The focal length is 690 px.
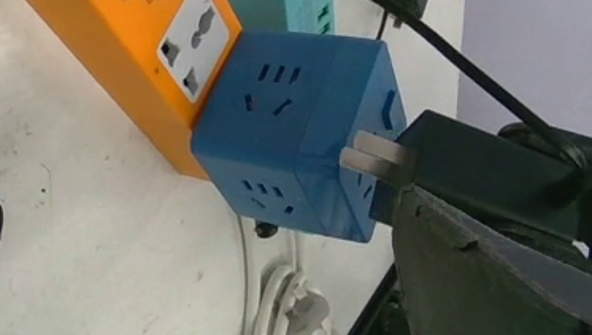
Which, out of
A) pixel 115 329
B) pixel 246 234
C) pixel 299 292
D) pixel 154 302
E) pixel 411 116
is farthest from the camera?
pixel 411 116

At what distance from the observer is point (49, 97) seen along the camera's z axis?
22.9cm

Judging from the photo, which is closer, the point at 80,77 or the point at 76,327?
the point at 80,77

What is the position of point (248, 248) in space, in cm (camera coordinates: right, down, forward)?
(-2.7, 4.4, 38.4)

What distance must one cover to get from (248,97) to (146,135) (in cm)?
5.1

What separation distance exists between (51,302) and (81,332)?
26 millimetres

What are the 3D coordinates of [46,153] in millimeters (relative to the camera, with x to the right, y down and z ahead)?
(-88, -5, 233)

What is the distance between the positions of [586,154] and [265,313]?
0.232 meters

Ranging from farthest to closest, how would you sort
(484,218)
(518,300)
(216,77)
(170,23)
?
1. (216,77)
2. (170,23)
3. (484,218)
4. (518,300)

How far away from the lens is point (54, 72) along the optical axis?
0.228 metres

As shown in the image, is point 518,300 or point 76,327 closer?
point 518,300

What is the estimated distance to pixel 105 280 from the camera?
0.279 metres

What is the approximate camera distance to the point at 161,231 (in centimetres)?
30.9

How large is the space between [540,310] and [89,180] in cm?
20.3

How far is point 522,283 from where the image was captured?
9.4 centimetres

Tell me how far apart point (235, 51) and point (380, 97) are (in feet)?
0.193

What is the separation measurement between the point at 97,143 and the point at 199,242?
98 millimetres

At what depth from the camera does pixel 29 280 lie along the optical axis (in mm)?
240

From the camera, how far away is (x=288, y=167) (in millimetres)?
242

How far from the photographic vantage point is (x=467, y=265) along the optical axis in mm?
109

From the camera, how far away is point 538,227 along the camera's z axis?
201 mm

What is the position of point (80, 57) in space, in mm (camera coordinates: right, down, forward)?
(-76, -39, 234)

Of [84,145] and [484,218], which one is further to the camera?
[84,145]
